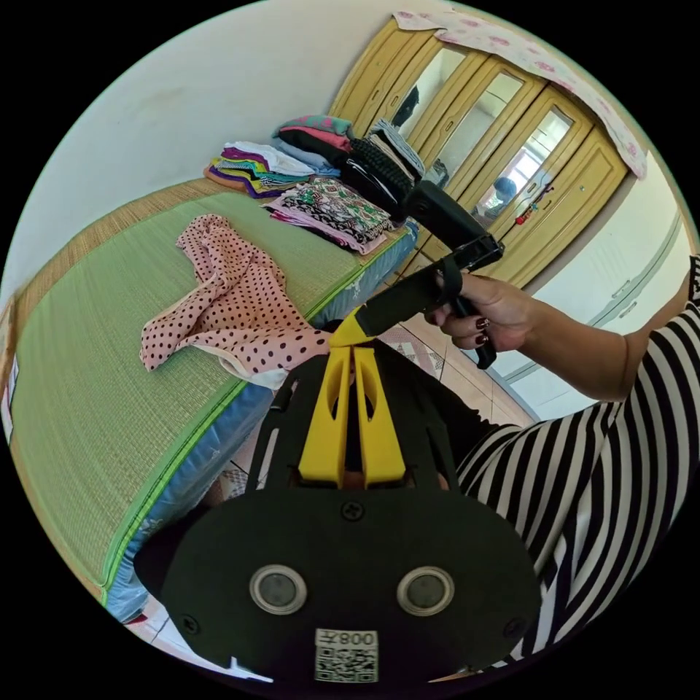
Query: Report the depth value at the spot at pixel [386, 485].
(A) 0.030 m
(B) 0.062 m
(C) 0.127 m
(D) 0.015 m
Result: (B)
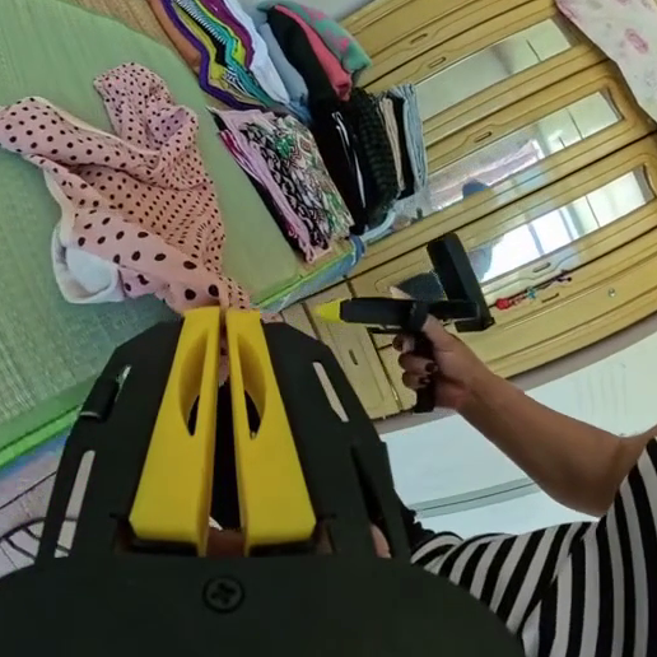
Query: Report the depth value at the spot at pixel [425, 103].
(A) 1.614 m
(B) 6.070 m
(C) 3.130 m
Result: (A)
